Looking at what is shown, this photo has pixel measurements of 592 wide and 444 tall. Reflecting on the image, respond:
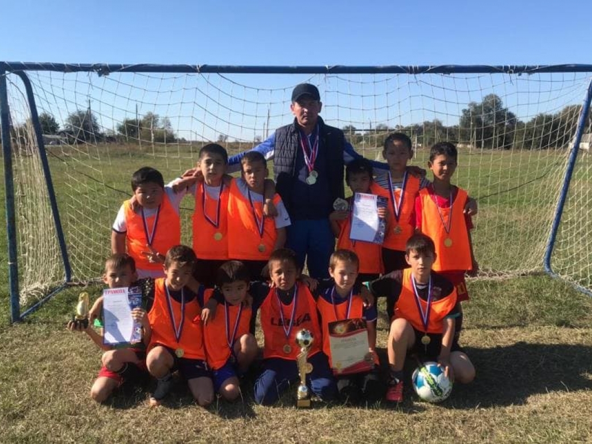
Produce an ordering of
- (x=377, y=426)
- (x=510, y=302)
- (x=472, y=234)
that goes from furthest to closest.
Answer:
(x=472, y=234) → (x=510, y=302) → (x=377, y=426)

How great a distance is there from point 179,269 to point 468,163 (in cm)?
550

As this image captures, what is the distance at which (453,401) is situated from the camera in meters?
3.28

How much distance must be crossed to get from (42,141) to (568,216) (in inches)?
286

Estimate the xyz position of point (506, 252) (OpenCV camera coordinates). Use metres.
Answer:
(3.12, 0.45, 6.89)

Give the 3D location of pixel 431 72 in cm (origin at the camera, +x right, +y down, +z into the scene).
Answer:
(132, -146, 457)

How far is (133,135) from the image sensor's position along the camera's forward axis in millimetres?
5584

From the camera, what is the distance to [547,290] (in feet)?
17.7

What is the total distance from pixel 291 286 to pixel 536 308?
3005 millimetres

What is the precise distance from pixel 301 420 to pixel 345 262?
3.59 ft

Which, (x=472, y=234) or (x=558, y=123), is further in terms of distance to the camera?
(x=472, y=234)

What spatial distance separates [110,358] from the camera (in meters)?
3.38

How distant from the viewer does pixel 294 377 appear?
136 inches

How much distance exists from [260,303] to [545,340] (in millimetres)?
2668

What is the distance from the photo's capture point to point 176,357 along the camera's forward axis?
345 centimetres

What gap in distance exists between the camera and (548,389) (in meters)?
3.44

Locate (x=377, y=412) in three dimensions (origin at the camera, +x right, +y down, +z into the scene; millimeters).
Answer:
(551, 1283, 3162)

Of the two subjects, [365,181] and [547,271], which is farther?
[547,271]

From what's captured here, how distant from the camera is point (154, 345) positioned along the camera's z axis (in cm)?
343

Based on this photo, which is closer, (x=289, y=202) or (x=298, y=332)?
(x=298, y=332)

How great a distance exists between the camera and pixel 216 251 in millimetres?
3881

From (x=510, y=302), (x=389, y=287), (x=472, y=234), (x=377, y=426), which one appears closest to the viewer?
(x=377, y=426)

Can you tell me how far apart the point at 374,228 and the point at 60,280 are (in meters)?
4.17
